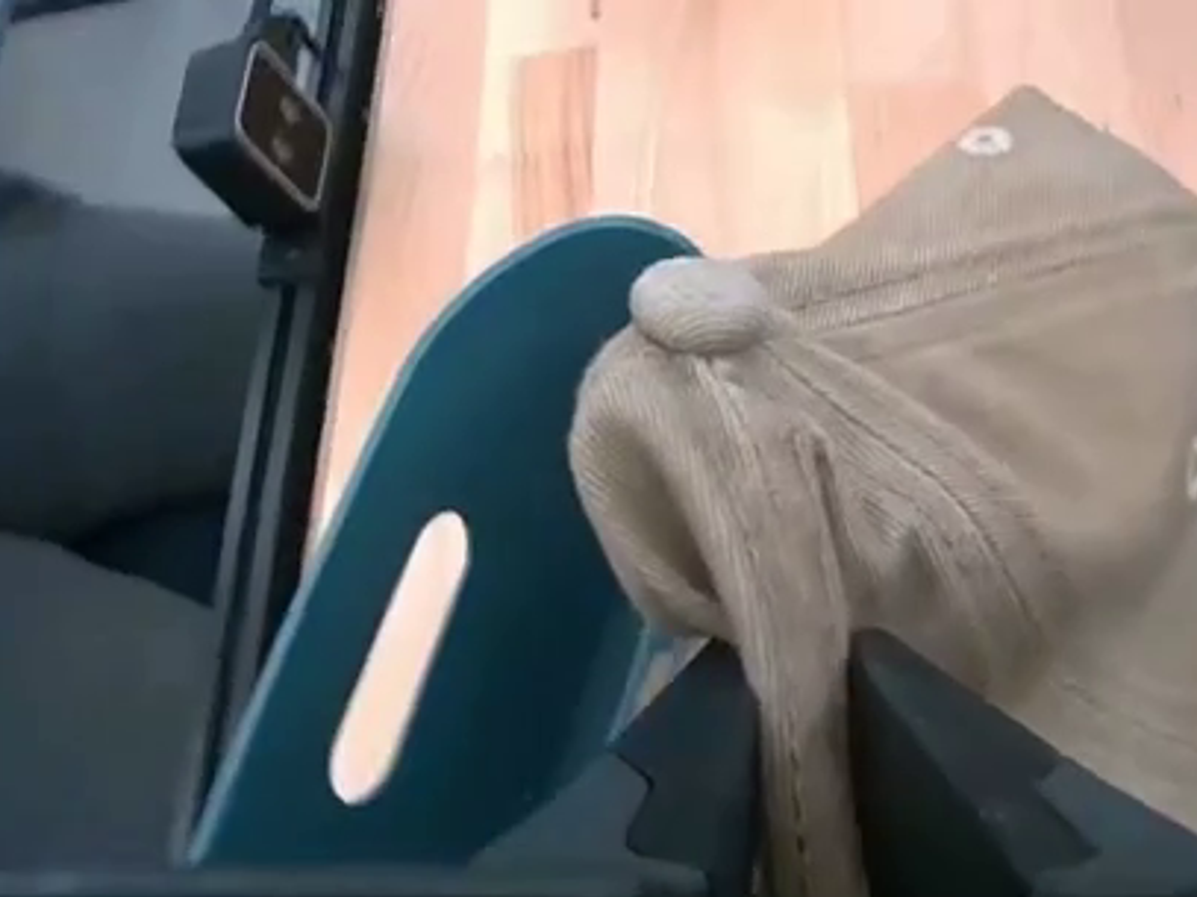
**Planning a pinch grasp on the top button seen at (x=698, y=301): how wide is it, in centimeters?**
1.5

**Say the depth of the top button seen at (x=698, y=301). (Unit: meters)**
0.100

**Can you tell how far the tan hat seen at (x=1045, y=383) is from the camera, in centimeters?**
11.4

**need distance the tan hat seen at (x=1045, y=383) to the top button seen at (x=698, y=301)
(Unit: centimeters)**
4.4

